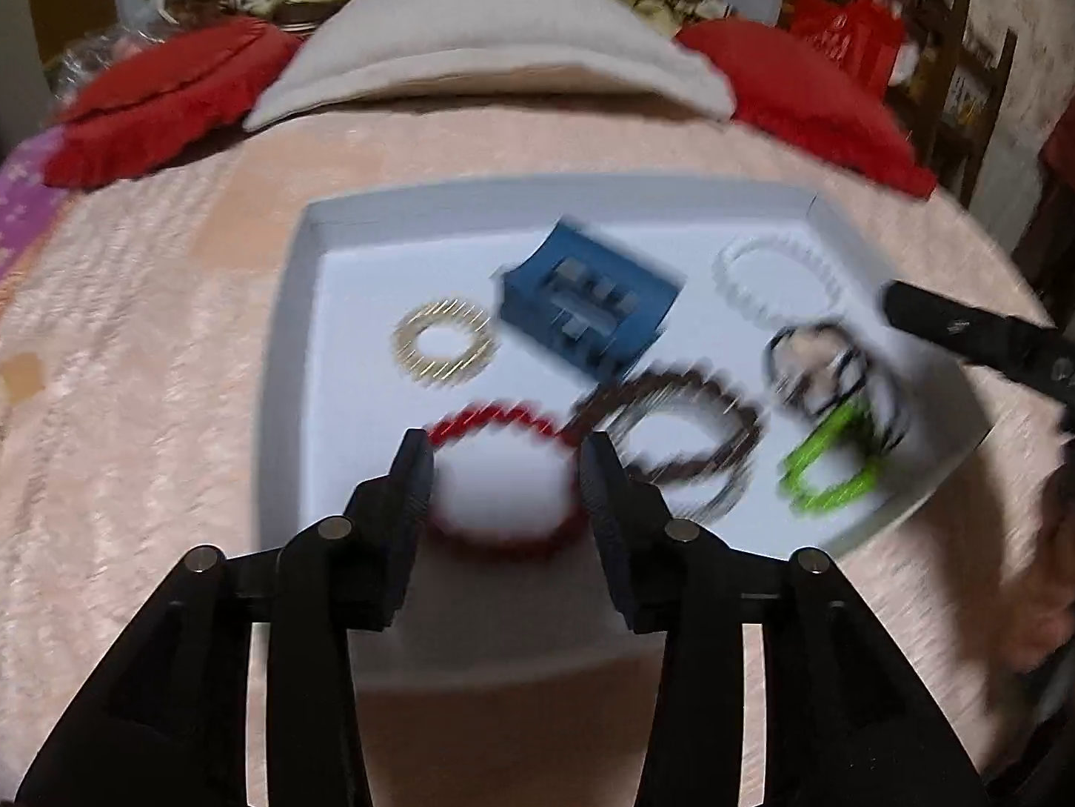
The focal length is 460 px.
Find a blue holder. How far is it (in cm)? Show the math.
Position in the image: (588, 301)
Opposite edges: (548, 353), (617, 249)
Apparent size = √((617 − 548)² + (353 − 249)²) = 125 px
Physical size ≈ 5.3 cm
Distance = focal length × physical size / apparent size = 460 × 5.3 / 125 = 19.5 cm
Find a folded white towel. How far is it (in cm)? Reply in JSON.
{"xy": [481, 45], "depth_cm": 32.1}
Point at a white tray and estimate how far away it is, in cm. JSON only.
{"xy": [318, 312], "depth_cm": 20.3}
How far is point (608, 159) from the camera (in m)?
0.309
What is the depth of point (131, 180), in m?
0.296
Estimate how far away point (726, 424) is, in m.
0.171
